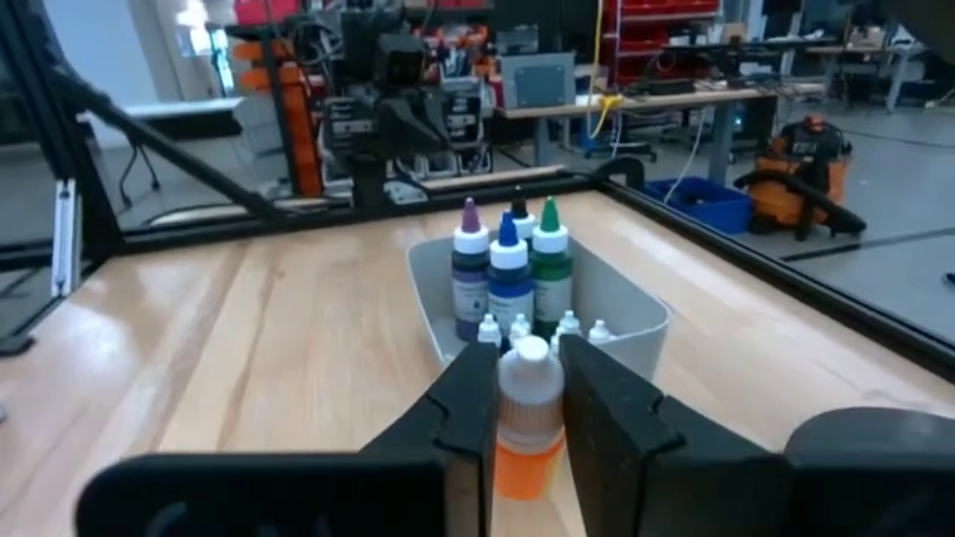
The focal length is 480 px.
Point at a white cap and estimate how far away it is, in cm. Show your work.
Position in the image: (528, 370)
Opposite edges: (531, 336), (531, 452)
Size in the image = 452 - 336 = 116 px
Real size: about 2.5 cm
Depth = focal length * real size / size in the image = 480 * 2.5 / 116 = 10.3 cm
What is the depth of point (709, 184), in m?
2.79
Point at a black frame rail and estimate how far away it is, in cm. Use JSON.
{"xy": [51, 87], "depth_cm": 55.0}
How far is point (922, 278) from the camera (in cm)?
213.4
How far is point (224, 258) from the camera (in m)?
0.62
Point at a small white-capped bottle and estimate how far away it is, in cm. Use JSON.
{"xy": [488, 330], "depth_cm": 35.3}
